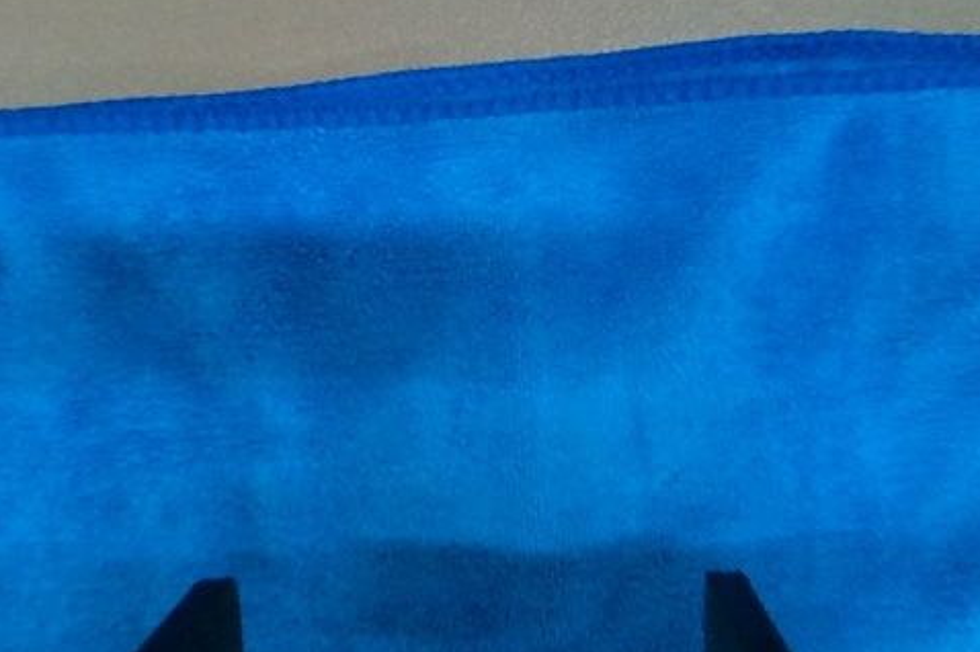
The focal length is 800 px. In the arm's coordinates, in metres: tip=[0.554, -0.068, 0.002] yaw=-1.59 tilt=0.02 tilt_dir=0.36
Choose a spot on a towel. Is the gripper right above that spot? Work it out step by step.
Towel: pixel (521, 341)
Where the gripper would land: (474, 582)
Error right in the picture ≈ 0.010 m
Error up in the picture ≈ 0.051 m
Picture right, in the arm's axes = (cos(yaw), sin(yaw)) = (cos(-1.59), sin(-1.59)) = (-0.019, -1.000)
Picture up, in the arm's axes = (-sin(yaw), cos(yaw)) = (1.000, -0.019)
Move = error right × picture right + error up × picture up = 0.010 × (-0.019, -1.000) + 0.051 × (1.000, -0.019) = (0.051, -0.011) m
Target = tip + move = (0.554, -0.068) + (0.051, -0.011) = (0.605, -0.079) m
Distance to move = √(0.051² + (-0.011)²) = 0.052 m
Lined up (within 0.02 m)? 0.052 ≥ 0.02, so no
